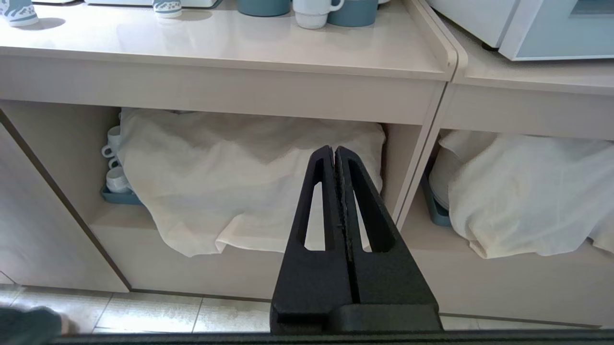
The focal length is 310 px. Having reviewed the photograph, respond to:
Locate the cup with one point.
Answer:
(312,12)

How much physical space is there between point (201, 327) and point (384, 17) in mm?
1057

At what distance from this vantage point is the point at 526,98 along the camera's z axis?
509 millimetres

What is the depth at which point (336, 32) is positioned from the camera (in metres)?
0.608

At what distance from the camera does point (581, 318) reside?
3.423 ft

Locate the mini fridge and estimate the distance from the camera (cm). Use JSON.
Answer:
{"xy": [479, 18], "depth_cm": 56.4}

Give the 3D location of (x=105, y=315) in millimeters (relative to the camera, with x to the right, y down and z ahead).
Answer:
(-694, 486, 1062)

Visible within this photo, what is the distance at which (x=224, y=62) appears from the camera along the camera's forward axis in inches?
19.67

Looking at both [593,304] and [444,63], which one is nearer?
[444,63]

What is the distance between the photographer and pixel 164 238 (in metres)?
0.834

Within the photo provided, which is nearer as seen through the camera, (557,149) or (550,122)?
(550,122)

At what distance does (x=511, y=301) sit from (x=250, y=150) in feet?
3.077

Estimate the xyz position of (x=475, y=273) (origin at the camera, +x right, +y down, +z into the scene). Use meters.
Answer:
(0.473, 0.287, 0.890)

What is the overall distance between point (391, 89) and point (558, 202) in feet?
1.938

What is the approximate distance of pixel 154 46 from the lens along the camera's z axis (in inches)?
20.53

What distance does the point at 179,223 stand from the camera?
0.845 meters

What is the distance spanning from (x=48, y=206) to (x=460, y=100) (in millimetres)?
951

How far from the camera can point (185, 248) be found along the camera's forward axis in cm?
85.3

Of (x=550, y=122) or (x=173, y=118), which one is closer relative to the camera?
(x=550, y=122)
